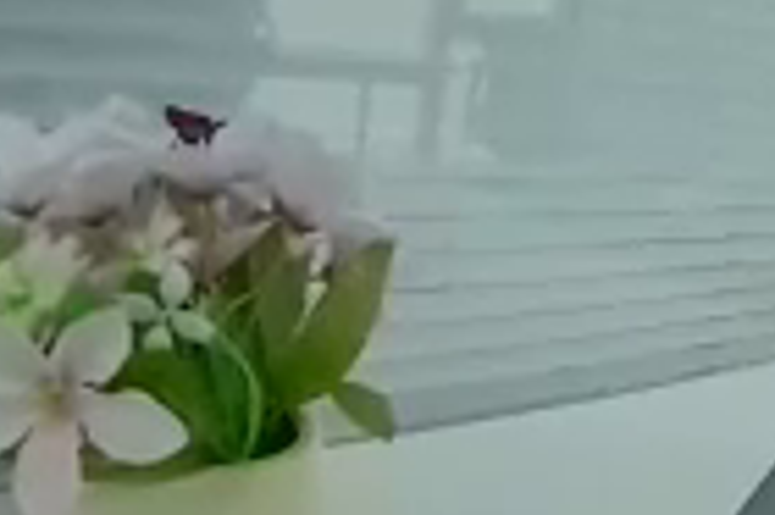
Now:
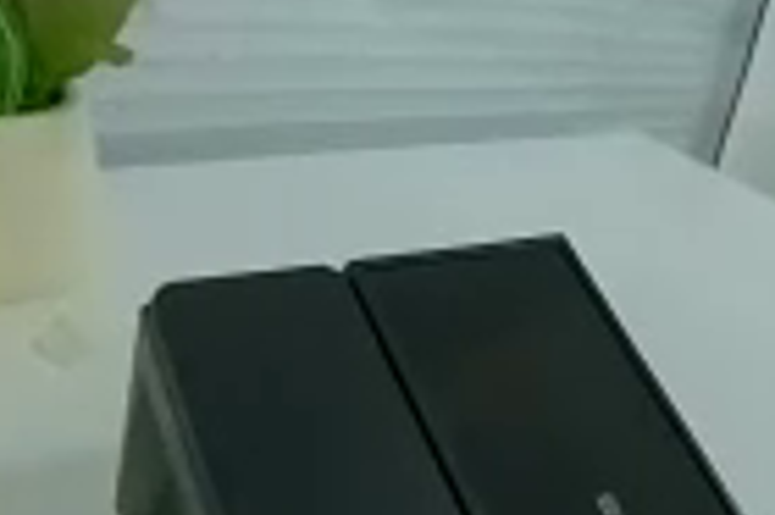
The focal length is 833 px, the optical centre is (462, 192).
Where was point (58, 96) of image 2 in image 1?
[292, 429]
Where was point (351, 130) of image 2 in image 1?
[545, 374]
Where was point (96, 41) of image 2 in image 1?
[330, 374]
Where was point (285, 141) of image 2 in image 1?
[481, 392]
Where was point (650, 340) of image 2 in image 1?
out of view
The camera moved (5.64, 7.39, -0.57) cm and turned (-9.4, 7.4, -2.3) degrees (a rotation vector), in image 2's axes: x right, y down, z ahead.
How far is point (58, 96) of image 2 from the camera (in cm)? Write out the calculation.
Same point in image 1: (292, 429)
Lens distortion: too large to triangulate
Depth by eye ~ 32.7 cm
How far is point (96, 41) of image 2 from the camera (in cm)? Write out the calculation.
Same point in image 1: (330, 374)
Lens distortion: too large to triangulate
Depth by eye ~ 32.1 cm
